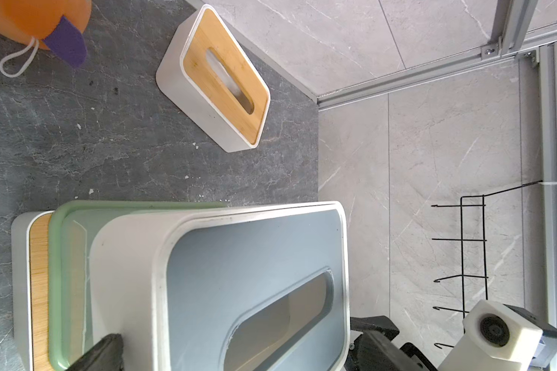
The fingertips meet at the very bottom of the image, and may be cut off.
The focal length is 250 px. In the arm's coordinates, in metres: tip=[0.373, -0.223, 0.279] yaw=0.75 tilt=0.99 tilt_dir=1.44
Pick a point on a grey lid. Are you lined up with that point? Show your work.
Grey lid: pixel (254, 304)
Spot straight below the gripper: (214, 339)
Error right in the image ≈ 0.025 m
Error up in the image ≈ 0.008 m
Image right, in the arm's axes = (cos(yaw), sin(yaw)) = (cos(0.75), sin(0.75)) = (0.732, 0.682)
Image up, in the arm's axes = (-sin(yaw), cos(yaw)) = (-0.682, 0.732)
Move = error right · image right + error up · image up = 0.025 · (0.732, 0.682) + 0.008 · (-0.682, 0.732) = (0.013, 0.023) m
Target = tip + move = (0.373, -0.223) + (0.013, 0.023) = (0.386, -0.200) m
Length of the move = √(0.013² + 0.023²) = 0.026 m
Lined up (within 0.02 m)? 0.026 ≥ 0.02, so no
